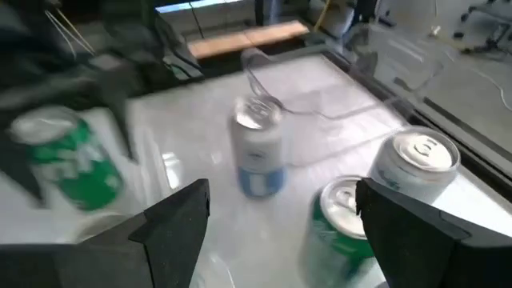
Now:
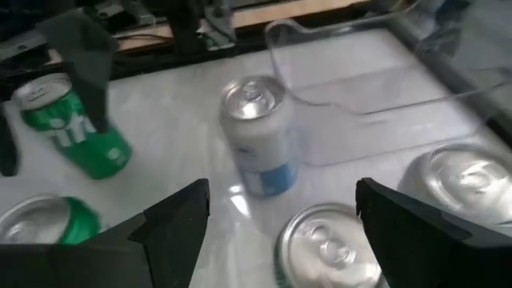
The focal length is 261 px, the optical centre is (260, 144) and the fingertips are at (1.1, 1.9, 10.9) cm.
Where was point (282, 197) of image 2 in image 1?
[278, 195]
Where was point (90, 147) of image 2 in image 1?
[88, 176]
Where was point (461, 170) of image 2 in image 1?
[416, 144]
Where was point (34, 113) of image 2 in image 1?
[42, 145]
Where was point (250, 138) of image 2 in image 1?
[261, 143]
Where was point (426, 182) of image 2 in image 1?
[399, 155]
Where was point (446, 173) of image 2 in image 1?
[409, 147]
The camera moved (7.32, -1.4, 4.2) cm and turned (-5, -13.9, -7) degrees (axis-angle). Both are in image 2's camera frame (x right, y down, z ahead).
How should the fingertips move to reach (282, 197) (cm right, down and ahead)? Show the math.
Match in image 1: (278, 195)
Lens distortion: small
With the camera's turn undone = (278, 195) rotated by (5, 13.9, 7) degrees = (338, 179)
Parallax in x = 338 - 282 = 56 px
Pixels from centre = 338 - 260 = 78 px
Depth = (focal length * move right - pixels from centre * move ahead) / parallax = (261 * 7.32 - 78 * 4.2) / 56 = (1910.52 - 327.6) / 56 = 1582.92 / 56 = 28.3 cm
Right of the camera = (x - centre x) * depth / focal length = (282 - 260) * 28.3 / 261 = 2.4 cm
Down from the camera = (y - centre y) * depth / focal length = (197 - 144) * 28.3 / 261 = 5.7 cm
Offset = (right, down, depth) - fingertips = (2.4, 5.7, 28.3) - (1.1, 1.9, 10.9) = (1.3, 3.8, 17.4) cm
Would closing now pinch that exact spot? no
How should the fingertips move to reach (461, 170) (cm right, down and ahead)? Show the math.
Match in image 1: (416, 144)
Lens distortion: small
With the camera's turn undone = (416, 144) rotated by (5, 13.9, 7) degrees = (519, 146)
Parallax in x = 519 - 461 = 58 px
Pixels from centre = 519 - 260 = 259 px
Depth = (focal length * move right - pixels from centre * move ahead) / parallax = (261 * 7.32 - 259 * 4.2) / 58 = (1910.52 - 1087.8) / 58 = 822.72 / 58 = 14.2 cm
Right of the camera: about 11.1 cm
Down from the camera: about 1.5 cm
Offset = (right, down, depth) - fingertips = (11.1, 1.5, 14.2) - (1.1, 1.9, 10.9) = (10.0, -0.4, 3.3) cm
Would closing now pinch that exact spot? no
